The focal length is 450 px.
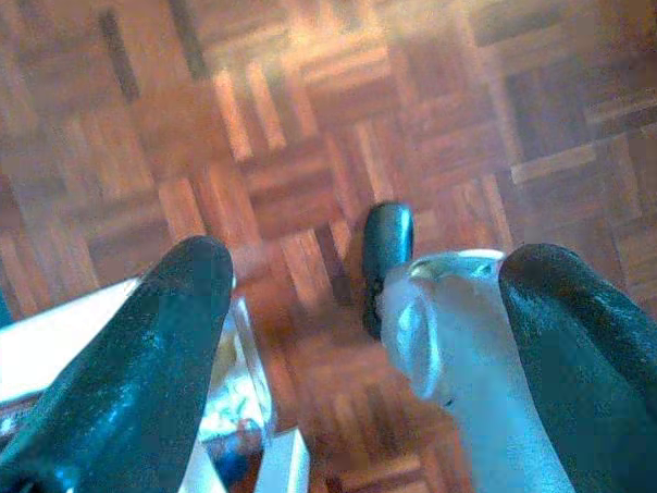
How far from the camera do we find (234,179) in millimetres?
678

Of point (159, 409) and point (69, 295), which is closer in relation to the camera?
point (159, 409)

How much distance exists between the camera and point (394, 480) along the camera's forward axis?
0.72 metres

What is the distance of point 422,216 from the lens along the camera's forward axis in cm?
67.2

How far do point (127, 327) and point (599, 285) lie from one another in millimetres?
79

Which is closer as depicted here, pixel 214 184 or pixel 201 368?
pixel 201 368

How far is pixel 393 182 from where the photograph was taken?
2.196 feet

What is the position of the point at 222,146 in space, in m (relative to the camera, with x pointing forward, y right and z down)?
(0.673, -0.162, -0.152)

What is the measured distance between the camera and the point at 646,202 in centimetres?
65.5

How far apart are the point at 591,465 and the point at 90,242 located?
2.459 ft

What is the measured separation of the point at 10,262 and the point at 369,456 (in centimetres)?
65.5

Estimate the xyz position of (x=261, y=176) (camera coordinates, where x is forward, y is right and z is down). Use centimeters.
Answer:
(67.7, -10.3, -10.6)

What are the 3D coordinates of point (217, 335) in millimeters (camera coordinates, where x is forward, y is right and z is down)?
(86, -22, 17)

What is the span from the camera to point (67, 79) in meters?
0.67

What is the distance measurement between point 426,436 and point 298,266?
350 mm

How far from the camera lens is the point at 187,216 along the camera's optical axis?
0.69 metres

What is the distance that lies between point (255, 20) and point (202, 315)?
676 millimetres

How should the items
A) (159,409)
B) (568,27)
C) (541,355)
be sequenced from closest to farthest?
(159,409), (541,355), (568,27)

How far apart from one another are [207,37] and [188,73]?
60 mm

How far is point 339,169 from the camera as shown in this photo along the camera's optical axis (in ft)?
2.20

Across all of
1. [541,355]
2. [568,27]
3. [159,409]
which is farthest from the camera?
[568,27]

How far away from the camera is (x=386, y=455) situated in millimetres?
720
